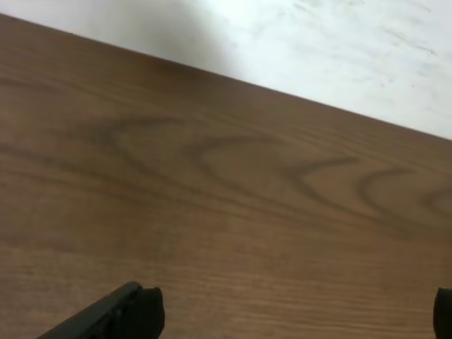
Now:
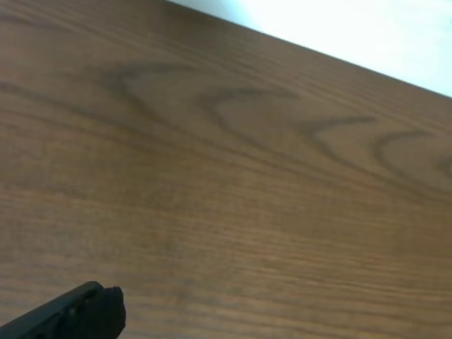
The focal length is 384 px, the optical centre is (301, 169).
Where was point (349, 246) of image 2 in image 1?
[337, 287]
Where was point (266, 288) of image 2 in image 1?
[256, 334]
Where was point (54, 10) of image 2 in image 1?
[46, 70]
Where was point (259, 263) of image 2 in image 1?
[248, 308]
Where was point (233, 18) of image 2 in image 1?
[219, 70]
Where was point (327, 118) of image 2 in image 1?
[312, 161]
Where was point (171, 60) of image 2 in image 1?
[158, 113]
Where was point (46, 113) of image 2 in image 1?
[36, 170]
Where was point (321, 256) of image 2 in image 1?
[310, 298]
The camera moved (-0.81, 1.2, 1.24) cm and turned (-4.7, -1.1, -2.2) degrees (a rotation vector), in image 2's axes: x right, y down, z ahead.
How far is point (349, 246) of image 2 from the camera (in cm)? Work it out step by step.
Match in image 1: (337, 287)
Lens distortion: small
Without the rotation = (337, 287) rotated by (4.7, 1.1, 2.2) degrees = (340, 255)
Parallax in x = 340 − 349 = -9 px, too small to triangulate
Estimated depth ≈ 41.0 cm
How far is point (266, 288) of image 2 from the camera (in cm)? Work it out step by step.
Match in image 1: (256, 334)
Lens distortion: small
Without the rotation = (256, 334) rotated by (4.7, 1.1, 2.2) degrees = (259, 296)
Parallax in y = 296 − 288 = 8 px, too small to triangulate
Estimated depth ≈ 36.0 cm
